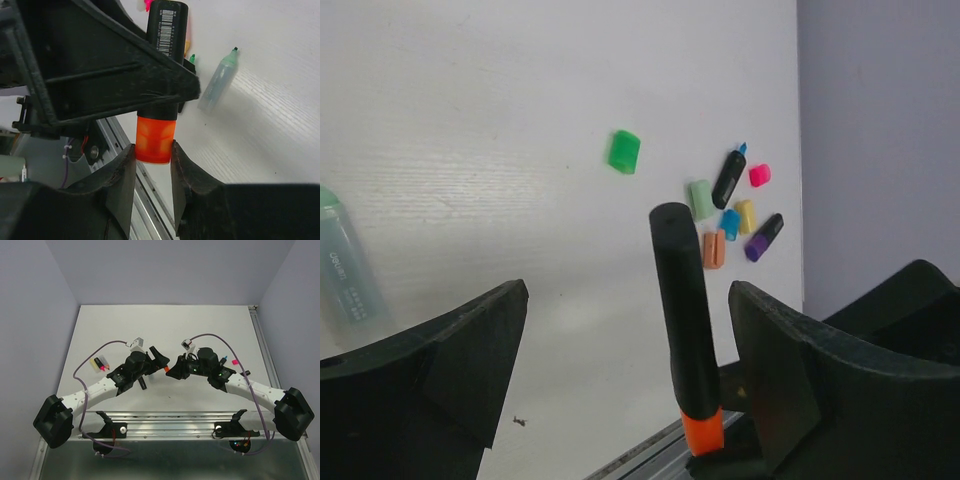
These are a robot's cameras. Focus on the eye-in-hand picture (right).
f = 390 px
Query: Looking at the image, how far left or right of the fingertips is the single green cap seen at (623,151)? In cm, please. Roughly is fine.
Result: My estimate is 1 cm left.
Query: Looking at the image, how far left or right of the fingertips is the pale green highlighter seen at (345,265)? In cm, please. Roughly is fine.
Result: My estimate is 15 cm left.
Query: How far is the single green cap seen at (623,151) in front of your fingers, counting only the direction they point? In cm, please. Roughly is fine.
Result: Still 19 cm.
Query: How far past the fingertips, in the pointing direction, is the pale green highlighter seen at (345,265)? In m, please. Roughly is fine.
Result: Looks like 0.04 m.
